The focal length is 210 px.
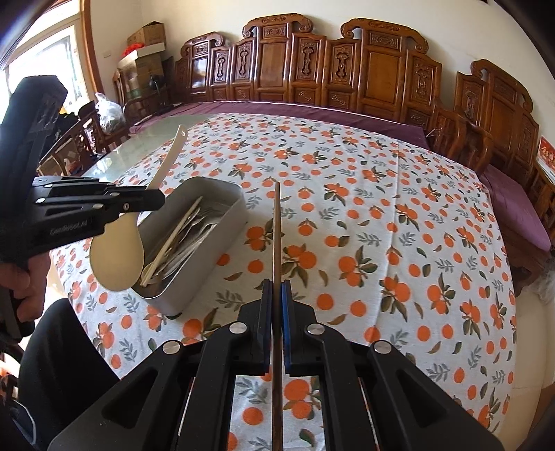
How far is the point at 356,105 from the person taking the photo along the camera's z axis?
102.5 cm

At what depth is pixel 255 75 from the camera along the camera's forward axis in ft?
3.904

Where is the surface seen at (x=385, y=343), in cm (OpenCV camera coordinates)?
(4.1, 4.2, 6.6)

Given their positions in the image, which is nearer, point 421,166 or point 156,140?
point 421,166

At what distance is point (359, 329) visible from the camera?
214 millimetres

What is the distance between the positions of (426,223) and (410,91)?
1044 mm

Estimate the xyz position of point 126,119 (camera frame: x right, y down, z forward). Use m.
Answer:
(-1.269, -0.972, 1.275)

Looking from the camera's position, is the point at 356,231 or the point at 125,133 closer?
the point at 356,231

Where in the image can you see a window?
[42,66]

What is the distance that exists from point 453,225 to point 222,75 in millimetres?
1736

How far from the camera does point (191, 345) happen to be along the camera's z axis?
72mm

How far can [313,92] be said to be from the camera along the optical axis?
1.101m

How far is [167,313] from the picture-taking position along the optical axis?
22.5cm

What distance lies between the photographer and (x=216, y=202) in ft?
1.197

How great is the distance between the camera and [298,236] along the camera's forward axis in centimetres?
31.0

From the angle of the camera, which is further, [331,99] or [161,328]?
[331,99]

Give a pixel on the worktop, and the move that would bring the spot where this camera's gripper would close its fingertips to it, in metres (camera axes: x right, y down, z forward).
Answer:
(146, 153), offset (-0.440, -0.310, 0.457)

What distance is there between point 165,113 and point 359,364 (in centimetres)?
190.7

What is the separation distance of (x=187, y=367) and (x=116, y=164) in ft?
2.624
